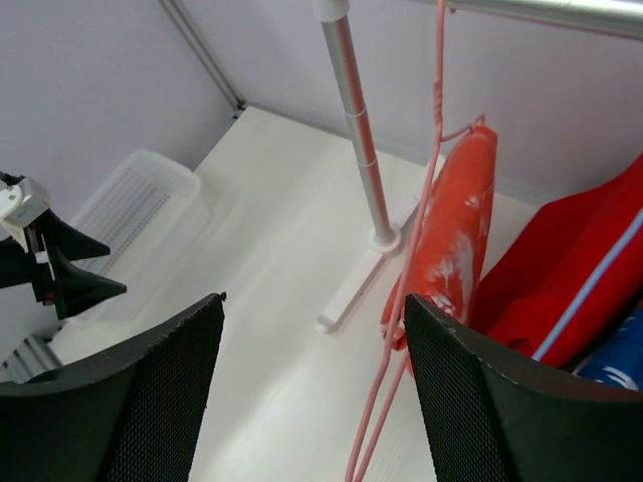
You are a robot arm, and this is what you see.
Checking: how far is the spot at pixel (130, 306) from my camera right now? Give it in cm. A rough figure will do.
75 cm
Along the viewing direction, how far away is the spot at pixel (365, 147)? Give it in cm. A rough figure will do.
42 cm
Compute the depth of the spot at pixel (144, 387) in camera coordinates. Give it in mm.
82 mm
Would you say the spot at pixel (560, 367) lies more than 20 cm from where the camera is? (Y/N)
Y
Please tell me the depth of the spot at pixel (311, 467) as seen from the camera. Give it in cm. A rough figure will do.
55 cm
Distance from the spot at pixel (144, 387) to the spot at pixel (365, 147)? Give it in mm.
370 mm
